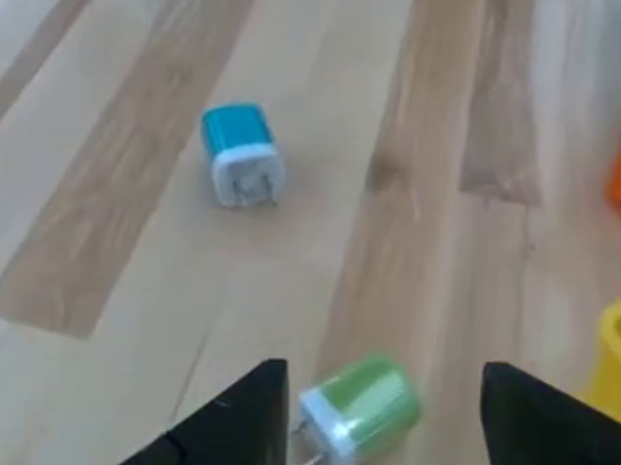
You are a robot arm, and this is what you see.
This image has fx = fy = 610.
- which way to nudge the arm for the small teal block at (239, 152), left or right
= left
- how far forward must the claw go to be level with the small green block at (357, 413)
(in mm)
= 73
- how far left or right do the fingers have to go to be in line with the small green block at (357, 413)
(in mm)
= left 2
